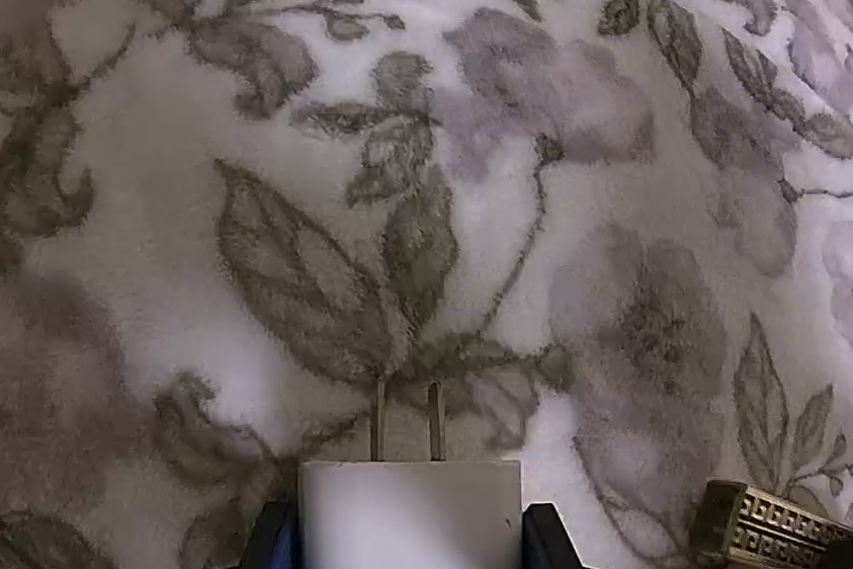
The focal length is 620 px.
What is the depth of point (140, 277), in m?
0.122
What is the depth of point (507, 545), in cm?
10.9
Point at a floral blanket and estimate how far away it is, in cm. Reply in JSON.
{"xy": [99, 70], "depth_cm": 12.2}
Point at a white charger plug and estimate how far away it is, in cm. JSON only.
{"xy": [414, 563], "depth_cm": 10.4}
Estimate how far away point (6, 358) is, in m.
0.111
